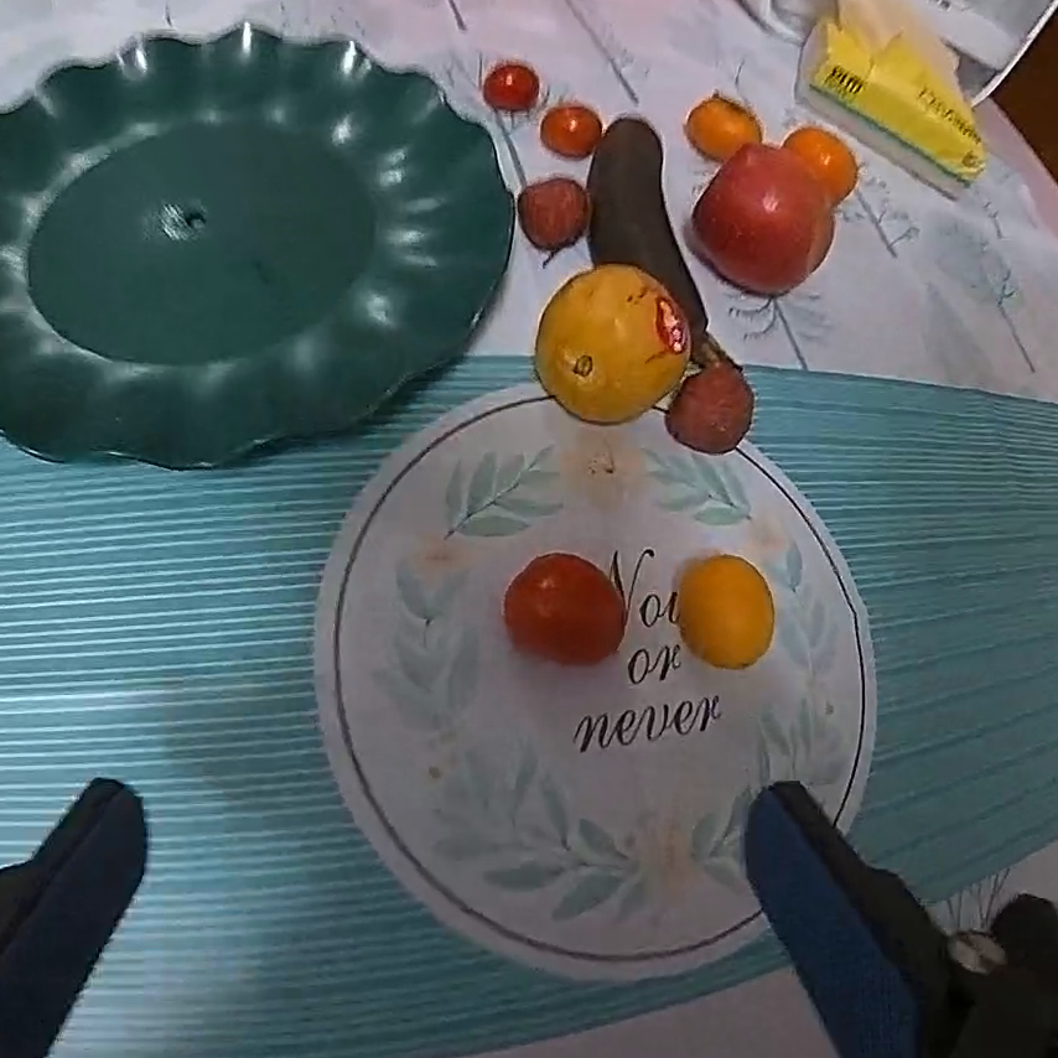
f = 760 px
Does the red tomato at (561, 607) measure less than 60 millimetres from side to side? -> yes
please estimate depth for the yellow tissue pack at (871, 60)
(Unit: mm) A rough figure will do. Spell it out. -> three hundred forty-seven millimetres
